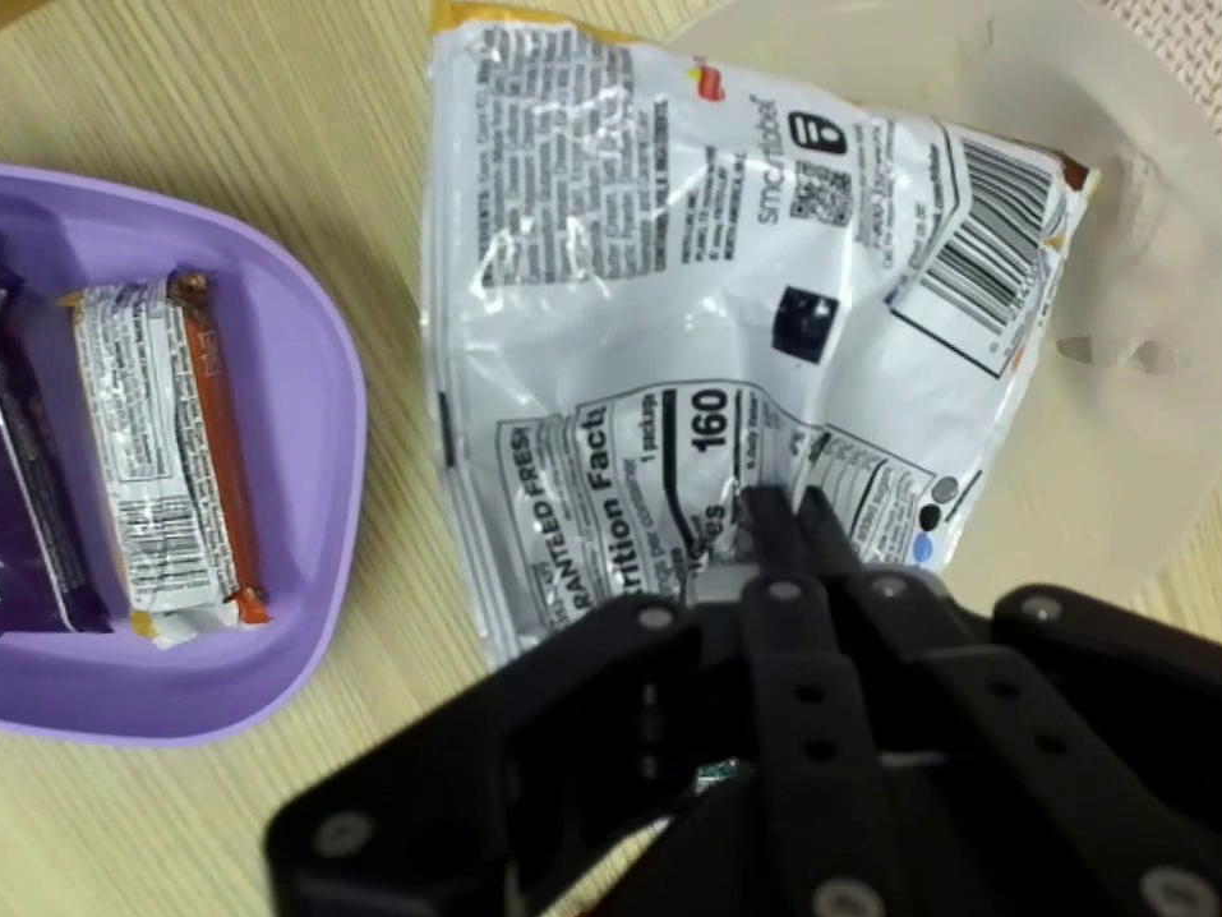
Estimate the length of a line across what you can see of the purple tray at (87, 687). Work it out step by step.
Real span ≈ 18.5 cm
Edges: (38, 733), (93, 180)
Apparent span = √((93 - 38)² + (733 - 180)²) = 556 px
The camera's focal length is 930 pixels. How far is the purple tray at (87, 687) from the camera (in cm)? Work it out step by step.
Distance = focal length × real span / apparent span = 930 × 18.5 / 556 = 30.9 cm
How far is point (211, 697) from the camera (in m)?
0.33
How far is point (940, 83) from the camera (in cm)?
29.2
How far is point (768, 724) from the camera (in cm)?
9.0
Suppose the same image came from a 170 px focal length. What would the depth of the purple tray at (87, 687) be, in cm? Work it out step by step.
Distance = focal length × real span / apparent span = 170 × 18.5 / 556 = 5.7 cm
